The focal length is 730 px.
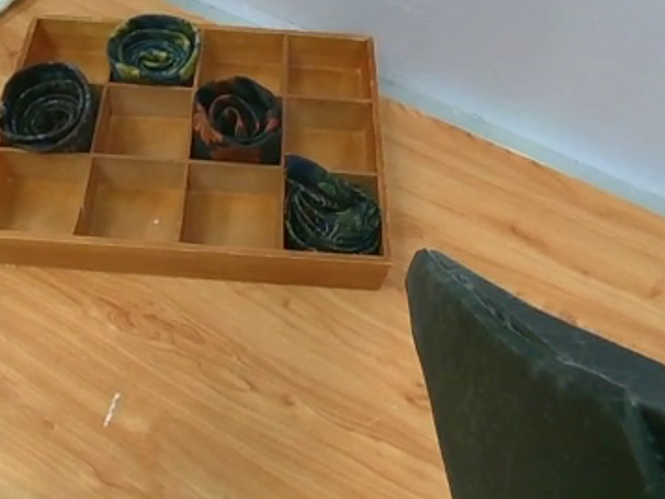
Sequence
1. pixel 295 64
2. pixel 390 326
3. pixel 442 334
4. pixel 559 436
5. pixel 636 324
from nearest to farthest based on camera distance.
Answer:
pixel 559 436, pixel 442 334, pixel 390 326, pixel 636 324, pixel 295 64

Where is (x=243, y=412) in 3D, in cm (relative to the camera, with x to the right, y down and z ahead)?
(-7.0, 12.4, 56.9)

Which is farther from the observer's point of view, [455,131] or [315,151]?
[455,131]

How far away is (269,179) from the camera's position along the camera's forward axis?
640 millimetres

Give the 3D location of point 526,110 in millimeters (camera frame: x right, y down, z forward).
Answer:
(190, -139, 743)

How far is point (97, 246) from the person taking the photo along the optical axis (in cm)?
56.7

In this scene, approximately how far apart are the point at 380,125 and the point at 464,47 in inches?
4.31

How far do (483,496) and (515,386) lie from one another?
23mm

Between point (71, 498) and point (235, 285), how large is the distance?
208mm

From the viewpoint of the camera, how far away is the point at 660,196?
753mm

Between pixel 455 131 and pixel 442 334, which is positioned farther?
pixel 455 131

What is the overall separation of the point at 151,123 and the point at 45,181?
11.8cm

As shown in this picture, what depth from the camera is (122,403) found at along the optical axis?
1.818 ft

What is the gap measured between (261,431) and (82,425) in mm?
135

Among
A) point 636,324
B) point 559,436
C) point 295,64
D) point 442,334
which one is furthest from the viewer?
point 295,64

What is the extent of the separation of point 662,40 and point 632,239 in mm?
183

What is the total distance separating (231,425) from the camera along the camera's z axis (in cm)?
56.1

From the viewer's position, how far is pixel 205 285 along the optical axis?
614 mm

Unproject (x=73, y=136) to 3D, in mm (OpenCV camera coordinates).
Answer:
(-219, -94, 585)

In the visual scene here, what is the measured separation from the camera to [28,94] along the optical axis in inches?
24.30

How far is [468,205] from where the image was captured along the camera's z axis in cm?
70.2

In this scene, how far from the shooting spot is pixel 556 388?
3.62 inches

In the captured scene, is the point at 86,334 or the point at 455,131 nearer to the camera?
the point at 86,334
